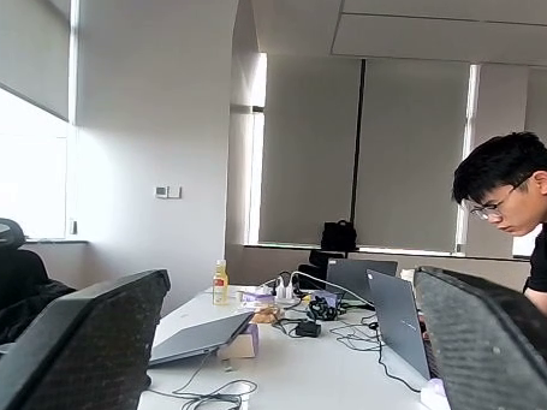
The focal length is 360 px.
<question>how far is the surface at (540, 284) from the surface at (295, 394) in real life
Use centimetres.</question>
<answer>96.6 centimetres.</answer>
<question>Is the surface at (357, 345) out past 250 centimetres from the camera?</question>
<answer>No.</answer>
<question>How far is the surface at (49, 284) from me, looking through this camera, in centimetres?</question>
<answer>156.6 centimetres.</answer>
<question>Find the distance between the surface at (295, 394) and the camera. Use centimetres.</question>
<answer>67.7 centimetres.</answer>
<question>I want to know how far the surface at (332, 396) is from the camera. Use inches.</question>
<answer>26.9 inches.</answer>
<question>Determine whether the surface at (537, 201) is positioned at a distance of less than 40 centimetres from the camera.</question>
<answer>No.</answer>
